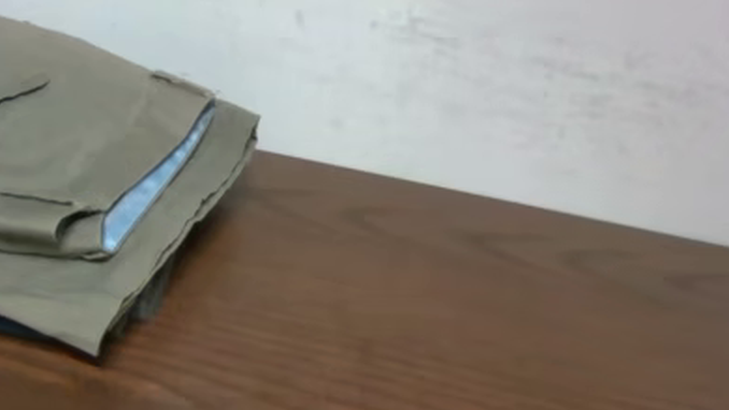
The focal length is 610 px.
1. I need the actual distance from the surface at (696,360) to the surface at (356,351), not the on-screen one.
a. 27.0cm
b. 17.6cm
a. 27.0cm
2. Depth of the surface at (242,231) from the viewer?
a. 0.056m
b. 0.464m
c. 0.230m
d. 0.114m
b. 0.464m
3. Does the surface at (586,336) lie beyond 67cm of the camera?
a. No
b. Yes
a. No
